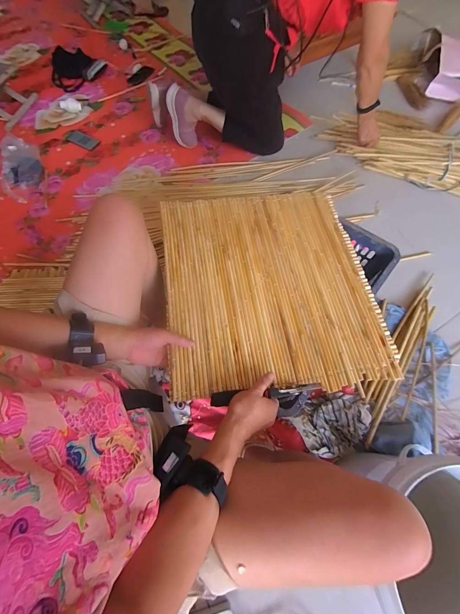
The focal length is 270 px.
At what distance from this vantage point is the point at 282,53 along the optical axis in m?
0.822

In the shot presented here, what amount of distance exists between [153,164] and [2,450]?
1.252 metres

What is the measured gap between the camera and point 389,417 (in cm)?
76.9

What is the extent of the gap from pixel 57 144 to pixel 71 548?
5.030 ft

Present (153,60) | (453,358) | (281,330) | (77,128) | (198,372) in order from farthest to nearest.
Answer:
(153,60)
(77,128)
(453,358)
(281,330)
(198,372)

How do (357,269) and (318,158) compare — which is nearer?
(357,269)

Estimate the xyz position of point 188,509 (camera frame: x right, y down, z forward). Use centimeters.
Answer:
(-5.3, 24.6, 32.9)

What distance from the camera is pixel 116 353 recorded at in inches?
17.91

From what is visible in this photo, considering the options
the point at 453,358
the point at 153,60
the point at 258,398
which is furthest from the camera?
the point at 153,60

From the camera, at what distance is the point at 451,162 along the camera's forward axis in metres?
1.132

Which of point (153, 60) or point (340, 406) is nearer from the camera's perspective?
point (340, 406)

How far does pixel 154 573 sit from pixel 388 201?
1.314 meters

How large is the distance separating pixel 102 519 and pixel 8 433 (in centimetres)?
11.7

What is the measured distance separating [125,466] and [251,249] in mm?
480

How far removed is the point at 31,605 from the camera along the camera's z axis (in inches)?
6.61

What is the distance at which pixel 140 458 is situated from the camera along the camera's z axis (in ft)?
1.047

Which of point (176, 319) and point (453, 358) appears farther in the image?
point (453, 358)

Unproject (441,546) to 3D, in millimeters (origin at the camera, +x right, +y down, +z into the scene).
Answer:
(405, 462, 565)

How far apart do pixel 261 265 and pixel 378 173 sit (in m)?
0.924

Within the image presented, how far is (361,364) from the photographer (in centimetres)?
54.0

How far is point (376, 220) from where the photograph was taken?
1.093 m

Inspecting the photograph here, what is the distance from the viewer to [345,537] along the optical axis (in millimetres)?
316

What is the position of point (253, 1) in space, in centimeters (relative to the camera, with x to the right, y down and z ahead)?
(5.7, -77.4, 67.1)
